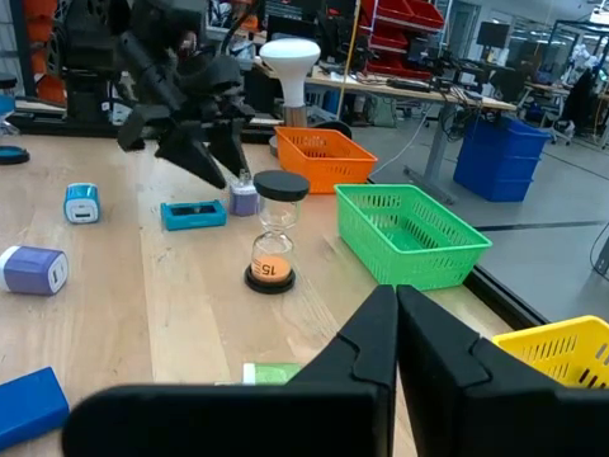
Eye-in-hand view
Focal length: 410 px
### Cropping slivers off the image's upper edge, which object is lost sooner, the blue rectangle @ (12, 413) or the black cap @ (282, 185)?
the black cap

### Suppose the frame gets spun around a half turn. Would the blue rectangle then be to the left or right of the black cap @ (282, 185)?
right

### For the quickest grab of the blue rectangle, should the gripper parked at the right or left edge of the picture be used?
left

